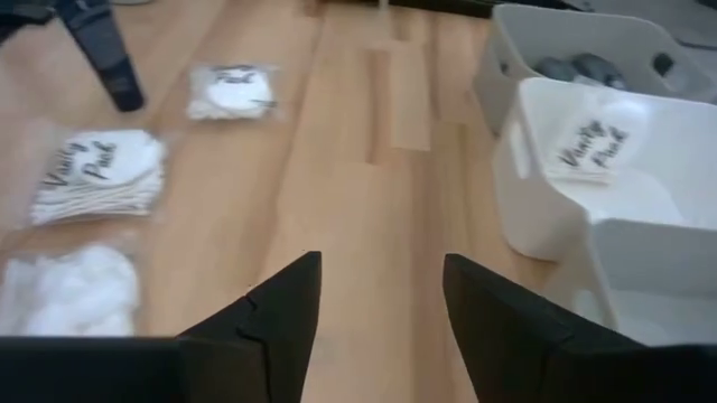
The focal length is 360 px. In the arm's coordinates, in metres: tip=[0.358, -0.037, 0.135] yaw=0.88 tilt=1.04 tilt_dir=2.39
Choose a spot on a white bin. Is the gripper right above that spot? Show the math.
White bin: at (536, 33)
Going straight down, the gripper lands at: (349, 380)
Error right in the picture ≈ 0.194 m
Error up in the picture ≈ 0.341 m
Picture right, in the arm's axes = (cos(yaw), sin(yaw)) = (cos(0.88), sin(0.88)) = (0.637, 0.771)
Picture up, in the arm's axes = (-sin(yaw), cos(yaw)) = (-0.771, 0.637)
Move = error right × picture right + error up × picture up = 0.194 × (0.637, 0.771) + 0.341 × (-0.771, 0.637) = (-0.139, 0.367) m
Goal = tip + move = (0.358, -0.037) + (-0.139, 0.367) = (0.219, 0.330) m
Distance to move = √((-0.139)² + 0.367²) = 0.392 m
Lined up (within 0.02 m)? 0.392 ≥ 0.02, so no
